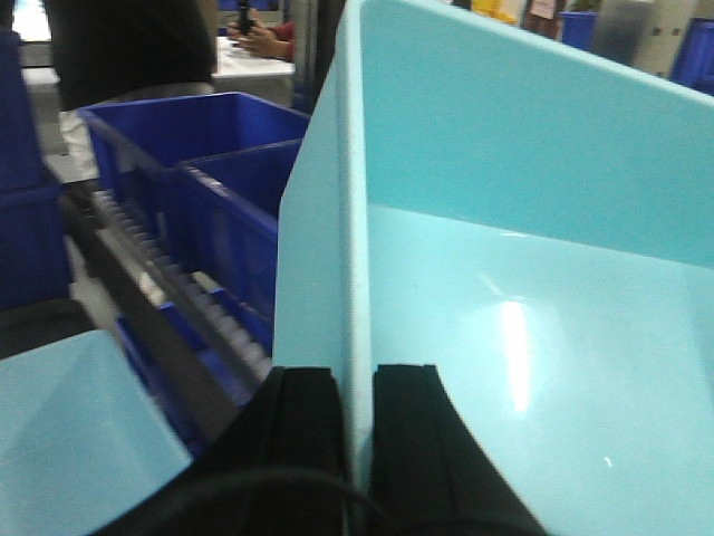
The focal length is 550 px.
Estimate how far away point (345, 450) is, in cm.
9.6
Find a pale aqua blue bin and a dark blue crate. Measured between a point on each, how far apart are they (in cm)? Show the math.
Pale aqua blue bin: pixel (497, 211), depth ≈ 26.6 cm
Dark blue crate: pixel (36, 274), depth ≈ 70.0 cm
Gap across the image ≈ 46.5 cm
Depth gap = 70.0 - 26.6 = 43.4 cm
Straight-line distance = sqrt(gap across the image^2 + depth gap^2) = sqrt(46.5^2 + 43.4^2) = 63.6 cm
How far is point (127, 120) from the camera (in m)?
1.038
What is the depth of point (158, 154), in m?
1.080
